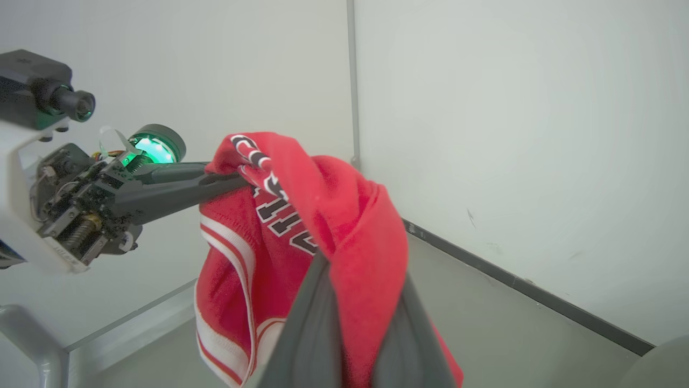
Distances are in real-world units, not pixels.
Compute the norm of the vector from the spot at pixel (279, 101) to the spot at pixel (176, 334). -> Roughly 74.9 cm.
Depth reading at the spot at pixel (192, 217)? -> Roughly 77.6 cm.
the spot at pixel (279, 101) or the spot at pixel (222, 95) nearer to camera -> The spot at pixel (222, 95).
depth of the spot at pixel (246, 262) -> Roughly 19.8 cm.
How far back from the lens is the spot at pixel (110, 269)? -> Roughly 68.0 cm.
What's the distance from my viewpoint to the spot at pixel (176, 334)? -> Roughly 74.6 cm.
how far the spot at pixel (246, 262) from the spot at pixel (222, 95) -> Roughly 65.1 cm.
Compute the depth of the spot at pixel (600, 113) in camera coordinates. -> Roughly 50.5 cm.
